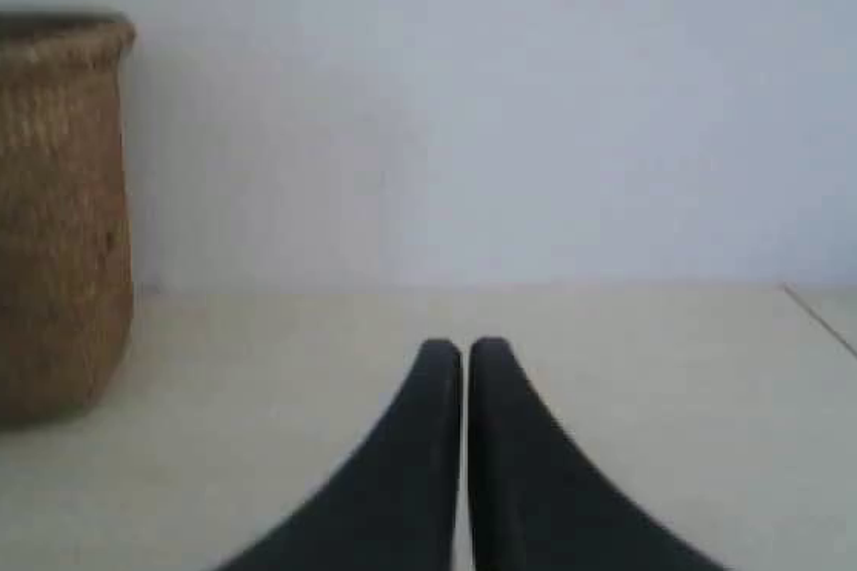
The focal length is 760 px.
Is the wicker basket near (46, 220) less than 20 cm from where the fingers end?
No

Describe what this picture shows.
Two dark gripper fingers reach over a pale, mostly empty surface, with a brown textured container partly in view on the left and a plain light wall behind.

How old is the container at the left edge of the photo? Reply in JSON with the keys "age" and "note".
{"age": null, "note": "The photo can't show how old the container is."}

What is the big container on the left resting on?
On the pale, flat surface

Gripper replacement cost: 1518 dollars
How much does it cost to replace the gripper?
Replacing the gripper costs 1518 dollars.

